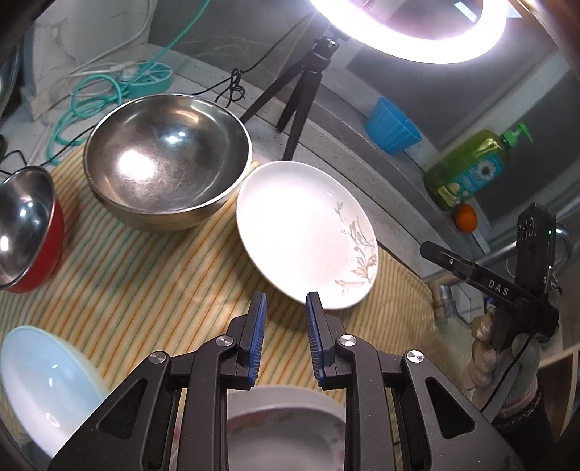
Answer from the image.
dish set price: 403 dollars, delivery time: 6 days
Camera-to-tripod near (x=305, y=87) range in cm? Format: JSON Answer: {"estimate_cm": 24.0}
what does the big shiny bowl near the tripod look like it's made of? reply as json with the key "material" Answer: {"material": "metal"}
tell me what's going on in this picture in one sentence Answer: a black two-fingered gripper is held over a striped surface with several bowls and a white dish, while a gloved hand holds another black device on the right next to what looks like a sink area.
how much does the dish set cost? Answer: the dish set costs 403 dollars.
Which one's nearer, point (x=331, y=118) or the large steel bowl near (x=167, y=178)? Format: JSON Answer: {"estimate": "large steel bowl near (x=167, y=178)"}
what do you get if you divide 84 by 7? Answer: 84 divided by 7 is 12.
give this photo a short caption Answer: a gripper reaching over dishes on a striped mat.
